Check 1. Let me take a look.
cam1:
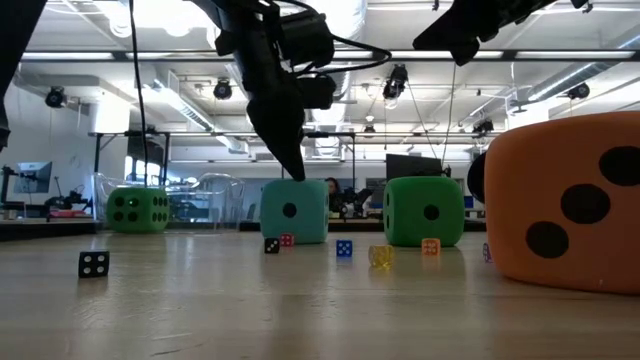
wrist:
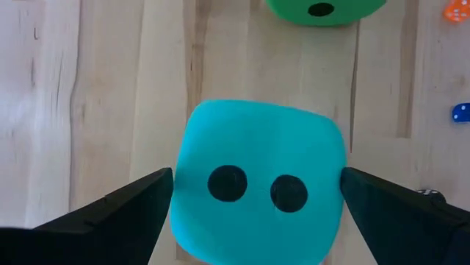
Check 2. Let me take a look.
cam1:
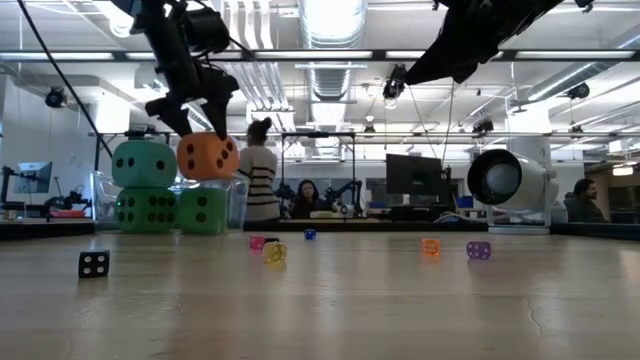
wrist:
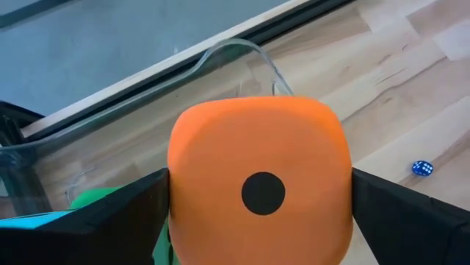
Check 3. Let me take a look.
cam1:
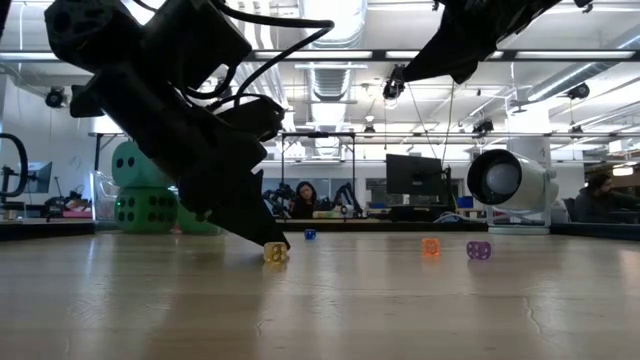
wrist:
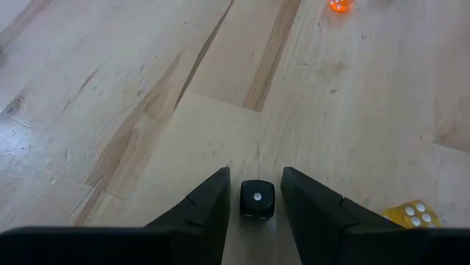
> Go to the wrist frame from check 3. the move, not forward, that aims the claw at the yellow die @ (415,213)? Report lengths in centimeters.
right by 6.0, down by 0.5
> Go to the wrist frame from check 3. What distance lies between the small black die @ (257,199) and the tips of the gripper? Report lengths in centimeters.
1.6
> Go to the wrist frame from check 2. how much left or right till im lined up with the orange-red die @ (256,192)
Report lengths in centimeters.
left by 0.2
